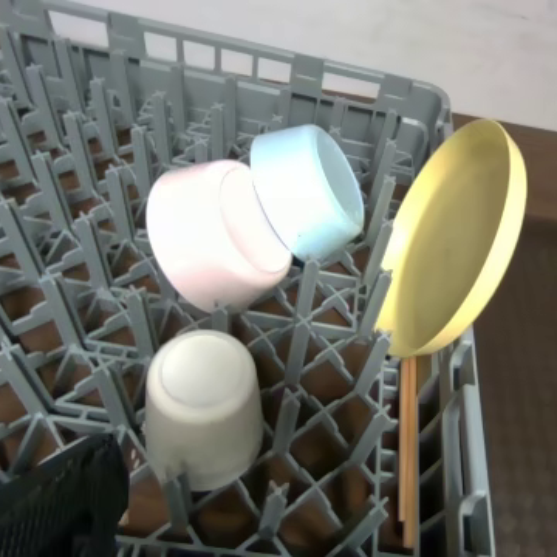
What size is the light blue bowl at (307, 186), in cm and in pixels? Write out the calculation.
Physical size: about 10.4 cm
Opposite edges: (278, 131), (338, 250)
Apparent size = sqrt((338 - 278)^2 + (250 - 131)^2) = 133 px
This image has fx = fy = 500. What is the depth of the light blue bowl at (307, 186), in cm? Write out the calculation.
Distance = focal length * physical size / apparent size = 500 * 10.4 / 133 = 39.1 cm
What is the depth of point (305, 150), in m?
0.378
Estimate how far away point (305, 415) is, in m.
0.374
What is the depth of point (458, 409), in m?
0.322
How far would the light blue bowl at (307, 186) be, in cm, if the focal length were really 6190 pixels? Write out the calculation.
Distance = focal length * physical size / apparent size = 6190 * 10.4 / 133 = 484.0 cm
